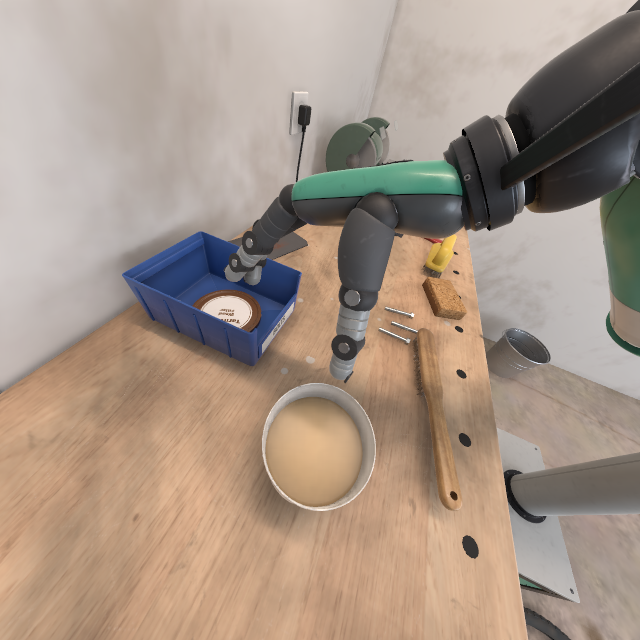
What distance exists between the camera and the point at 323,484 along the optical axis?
0.221 meters

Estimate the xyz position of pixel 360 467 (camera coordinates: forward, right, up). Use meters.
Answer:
(0.235, 0.042, -0.152)

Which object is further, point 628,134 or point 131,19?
point 131,19

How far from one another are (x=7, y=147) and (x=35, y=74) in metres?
0.070

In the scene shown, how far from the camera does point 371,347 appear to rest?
41.8cm

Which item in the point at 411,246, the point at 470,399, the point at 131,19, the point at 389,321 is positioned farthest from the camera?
the point at 411,246

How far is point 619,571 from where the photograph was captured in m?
0.996

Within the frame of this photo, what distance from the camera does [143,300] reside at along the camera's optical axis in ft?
1.072

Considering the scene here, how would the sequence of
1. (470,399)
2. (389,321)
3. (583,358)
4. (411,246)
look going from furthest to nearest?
(583,358)
(411,246)
(389,321)
(470,399)

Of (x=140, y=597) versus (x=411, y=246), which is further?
(x=411, y=246)

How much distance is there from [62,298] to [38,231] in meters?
0.085

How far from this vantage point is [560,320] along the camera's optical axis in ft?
5.054

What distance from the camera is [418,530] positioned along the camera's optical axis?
25.8 cm

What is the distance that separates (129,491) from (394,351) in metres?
0.399

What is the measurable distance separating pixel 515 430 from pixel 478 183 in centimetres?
177.1

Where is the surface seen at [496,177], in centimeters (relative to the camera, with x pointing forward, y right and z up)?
(12.3, 9.5, 7.7)

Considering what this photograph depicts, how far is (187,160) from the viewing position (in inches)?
14.68

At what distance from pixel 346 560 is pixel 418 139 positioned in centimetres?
162.4

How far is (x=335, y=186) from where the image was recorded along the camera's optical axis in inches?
6.20

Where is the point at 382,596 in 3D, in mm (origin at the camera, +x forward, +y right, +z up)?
(220, 60, -265)

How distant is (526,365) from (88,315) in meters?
1.985

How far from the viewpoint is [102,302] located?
1.111 feet

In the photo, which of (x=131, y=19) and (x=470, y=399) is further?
(x=470, y=399)
